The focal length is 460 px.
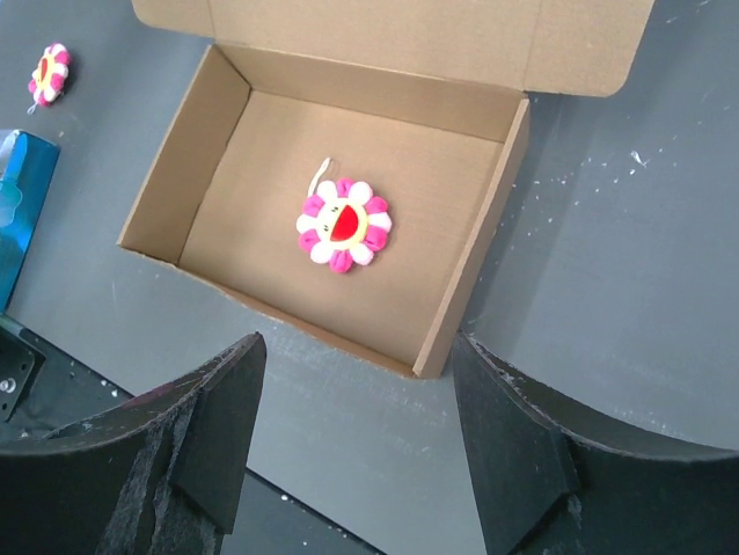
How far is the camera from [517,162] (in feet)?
0.996

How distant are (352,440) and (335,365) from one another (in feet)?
0.182

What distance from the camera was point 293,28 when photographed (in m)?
0.325

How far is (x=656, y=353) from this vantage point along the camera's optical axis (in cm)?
27.7

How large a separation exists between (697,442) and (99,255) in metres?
0.505

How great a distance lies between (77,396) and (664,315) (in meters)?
0.479

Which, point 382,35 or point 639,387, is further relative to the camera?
point 382,35

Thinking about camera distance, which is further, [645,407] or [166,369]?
[166,369]

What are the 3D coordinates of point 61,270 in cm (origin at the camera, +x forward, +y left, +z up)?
(45.3, 31.1, 0.7)

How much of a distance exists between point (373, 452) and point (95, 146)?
421 millimetres

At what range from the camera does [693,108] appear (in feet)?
0.984

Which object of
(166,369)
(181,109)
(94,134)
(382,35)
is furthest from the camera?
(94,134)

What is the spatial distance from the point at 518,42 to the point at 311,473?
311 millimetres

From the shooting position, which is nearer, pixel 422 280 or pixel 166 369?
pixel 422 280

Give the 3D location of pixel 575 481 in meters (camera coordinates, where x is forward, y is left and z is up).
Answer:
(0.064, -0.030, -0.029)

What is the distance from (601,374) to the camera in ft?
0.932

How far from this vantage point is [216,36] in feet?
1.182

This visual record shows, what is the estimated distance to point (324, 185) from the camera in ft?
1.159

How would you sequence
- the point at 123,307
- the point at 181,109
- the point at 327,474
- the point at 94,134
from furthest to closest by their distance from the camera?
the point at 94,134, the point at 123,307, the point at 181,109, the point at 327,474

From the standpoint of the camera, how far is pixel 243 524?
33.7 centimetres

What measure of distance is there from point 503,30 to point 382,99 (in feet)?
0.365

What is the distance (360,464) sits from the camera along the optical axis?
320mm

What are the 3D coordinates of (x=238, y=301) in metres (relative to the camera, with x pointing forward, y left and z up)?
(0.345, 0.100, -0.019)
